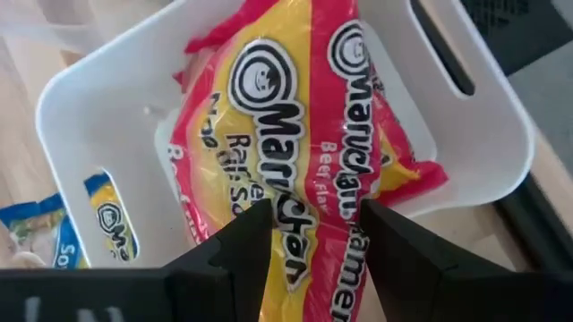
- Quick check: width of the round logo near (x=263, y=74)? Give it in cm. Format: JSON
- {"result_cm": 2.4}
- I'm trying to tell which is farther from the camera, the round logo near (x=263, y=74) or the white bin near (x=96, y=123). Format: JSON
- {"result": "white bin"}
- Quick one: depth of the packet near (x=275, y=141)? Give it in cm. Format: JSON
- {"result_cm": 10.2}
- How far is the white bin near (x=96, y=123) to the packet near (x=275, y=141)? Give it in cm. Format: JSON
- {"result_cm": 13.6}
